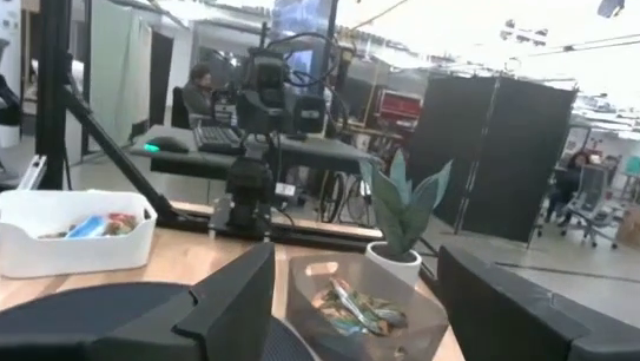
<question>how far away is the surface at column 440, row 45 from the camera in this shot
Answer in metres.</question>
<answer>4.75</answer>
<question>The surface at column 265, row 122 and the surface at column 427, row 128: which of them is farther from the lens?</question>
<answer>surface at column 427, row 128</answer>
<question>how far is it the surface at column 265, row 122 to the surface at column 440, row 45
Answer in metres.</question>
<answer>4.72</answer>
